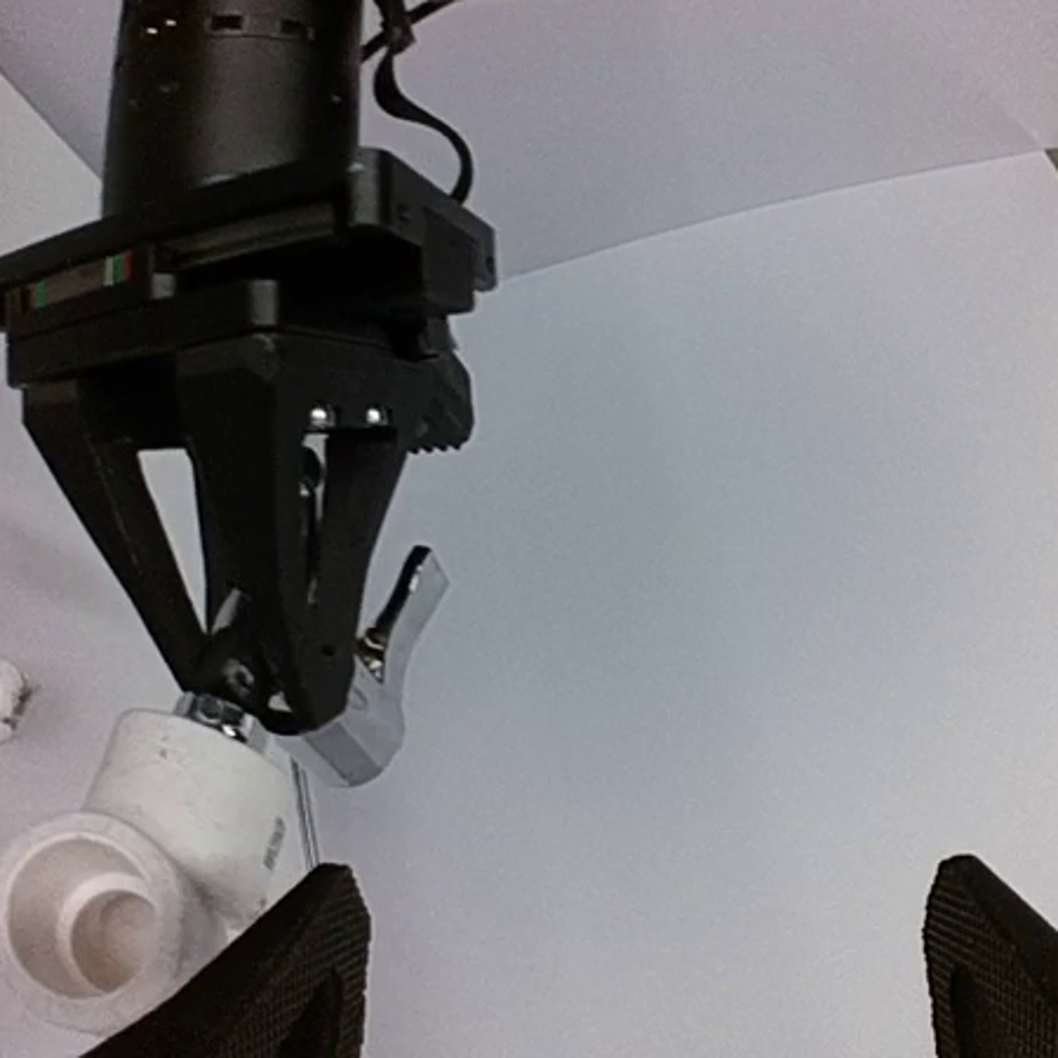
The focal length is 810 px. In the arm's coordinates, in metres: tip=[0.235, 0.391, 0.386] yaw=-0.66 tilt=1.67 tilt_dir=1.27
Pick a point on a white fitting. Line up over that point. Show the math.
White fitting: at (118, 894)
Going straight down, the gripper lands at: (136, 973)
Error right in the picture ≈ -0.014 m
Error up in the picture ≈ 0.003 m
Picture right, in the arm's axes = (cos(yaw), sin(yaw)) = (cos(-0.66), sin(-0.66)) = (0.790, -0.613)
Picture up, in the arm's axes = (-sin(yaw), cos(yaw)) = (0.613, 0.790)
Move = error right × picture right + error up × picture up = -0.014 × (0.790, -0.613) + 0.003 × (0.613, 0.790) = (-0.009, 0.011) m
Goal = tip + move = (0.235, 0.391) + (-0.009, 0.011) = (0.226, 0.402) m
Distance to move = √((-0.009)² + 0.011²) = 0.014 m
Lined up before the move (within 0.02 m)? 0.014 < 0.02, so yes
